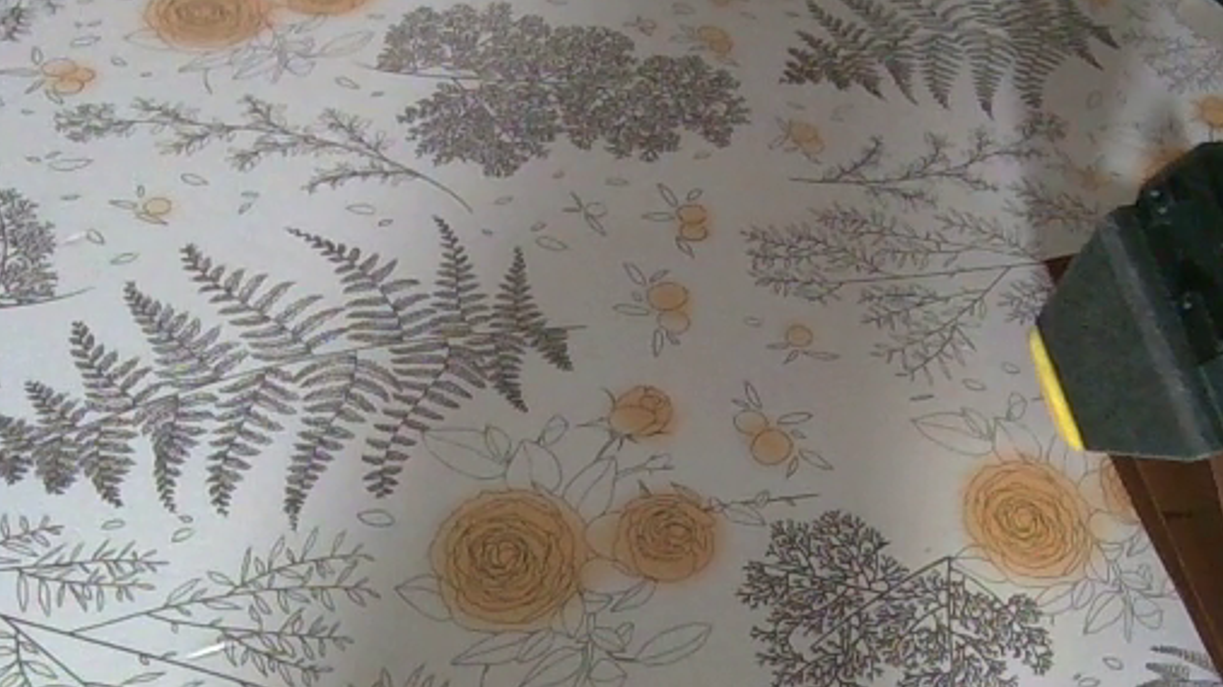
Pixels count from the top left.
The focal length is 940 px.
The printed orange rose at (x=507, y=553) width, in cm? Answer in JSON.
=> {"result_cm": 3.9}
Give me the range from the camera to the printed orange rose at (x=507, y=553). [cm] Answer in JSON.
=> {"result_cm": 24.6}
